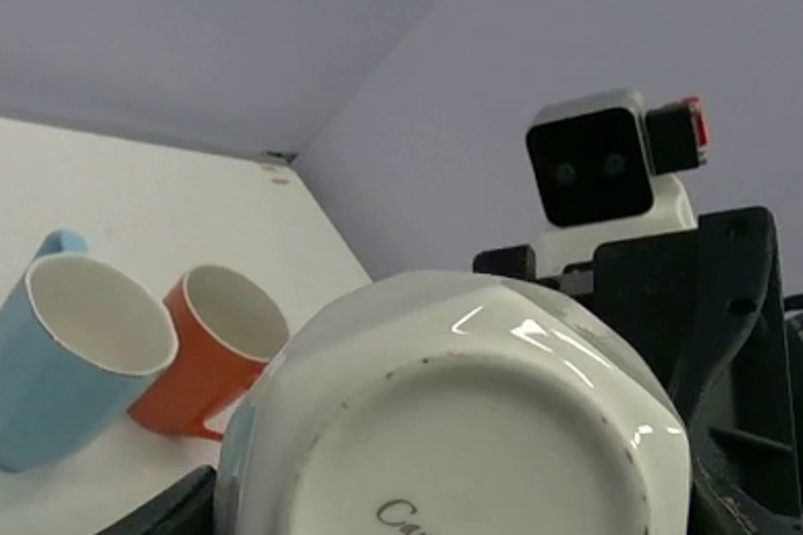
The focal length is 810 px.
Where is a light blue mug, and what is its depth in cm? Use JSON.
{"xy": [40, 363], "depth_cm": 39.3}
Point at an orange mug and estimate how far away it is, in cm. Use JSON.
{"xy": [216, 349], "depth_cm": 49.8}
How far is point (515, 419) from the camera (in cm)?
10.5
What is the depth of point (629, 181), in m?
0.288
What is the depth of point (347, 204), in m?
0.992
